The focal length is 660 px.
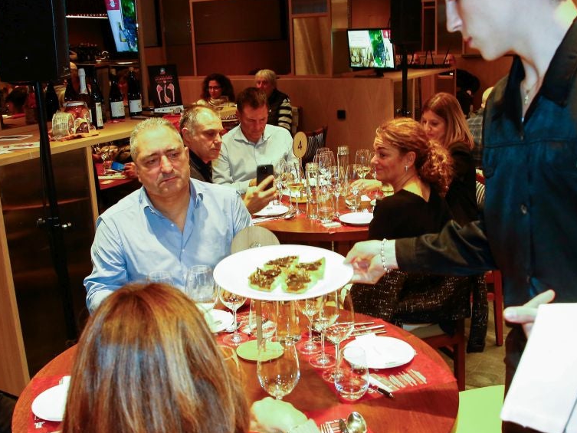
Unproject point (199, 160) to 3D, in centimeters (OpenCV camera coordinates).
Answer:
(-59, -37, 438)

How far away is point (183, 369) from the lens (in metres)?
1.11

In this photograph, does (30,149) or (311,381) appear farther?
(30,149)

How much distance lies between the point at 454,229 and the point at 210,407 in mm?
841

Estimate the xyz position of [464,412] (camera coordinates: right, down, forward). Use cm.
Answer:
(60, 67, 225)

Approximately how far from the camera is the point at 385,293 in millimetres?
2949

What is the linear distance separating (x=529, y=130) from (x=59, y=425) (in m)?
1.40

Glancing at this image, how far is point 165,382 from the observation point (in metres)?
1.09

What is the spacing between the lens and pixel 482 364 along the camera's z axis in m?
3.85

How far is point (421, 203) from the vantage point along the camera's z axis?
301 centimetres

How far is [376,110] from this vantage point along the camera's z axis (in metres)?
7.56

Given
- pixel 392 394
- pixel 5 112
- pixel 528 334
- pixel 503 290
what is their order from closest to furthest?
pixel 528 334 → pixel 503 290 → pixel 392 394 → pixel 5 112

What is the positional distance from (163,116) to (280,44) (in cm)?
482

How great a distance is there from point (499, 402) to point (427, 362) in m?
0.48

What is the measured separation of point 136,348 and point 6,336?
2658 millimetres

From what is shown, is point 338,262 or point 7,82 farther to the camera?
point 7,82

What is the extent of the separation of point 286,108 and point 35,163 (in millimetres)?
3962

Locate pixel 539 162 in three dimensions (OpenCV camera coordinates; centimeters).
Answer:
(48, -10, 128)

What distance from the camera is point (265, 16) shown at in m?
9.84

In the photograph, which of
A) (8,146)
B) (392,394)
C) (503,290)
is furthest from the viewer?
(8,146)

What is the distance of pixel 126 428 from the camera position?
1.06 meters

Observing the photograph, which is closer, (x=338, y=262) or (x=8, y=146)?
(x=338, y=262)

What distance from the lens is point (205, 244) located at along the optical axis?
287 centimetres
